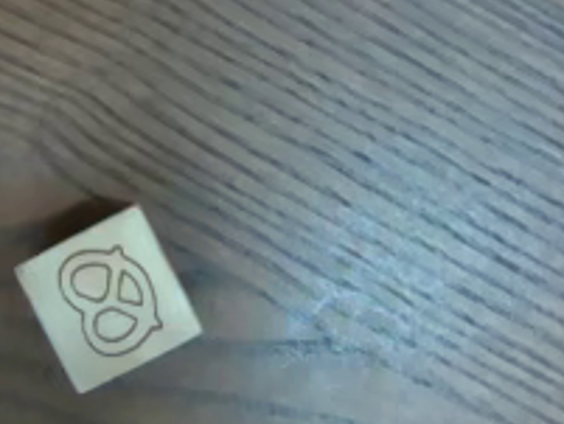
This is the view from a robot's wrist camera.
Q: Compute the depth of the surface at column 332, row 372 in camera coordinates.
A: 225 mm
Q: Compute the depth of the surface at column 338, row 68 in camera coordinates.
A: 226 mm
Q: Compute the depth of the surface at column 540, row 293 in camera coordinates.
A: 234 mm
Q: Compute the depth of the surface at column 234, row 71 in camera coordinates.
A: 222 mm
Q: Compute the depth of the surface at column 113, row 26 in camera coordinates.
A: 217 mm
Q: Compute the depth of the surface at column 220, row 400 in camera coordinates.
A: 221 mm
